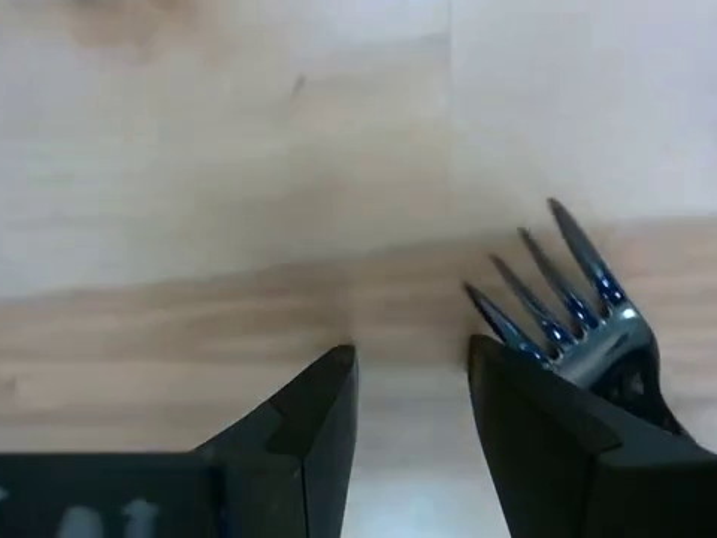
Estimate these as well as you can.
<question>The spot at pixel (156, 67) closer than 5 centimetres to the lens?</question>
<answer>No</answer>
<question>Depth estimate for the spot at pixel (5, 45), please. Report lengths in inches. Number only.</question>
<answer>4</answer>
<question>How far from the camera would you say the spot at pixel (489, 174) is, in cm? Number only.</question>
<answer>10</answer>
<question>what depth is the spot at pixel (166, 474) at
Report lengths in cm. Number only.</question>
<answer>4</answer>
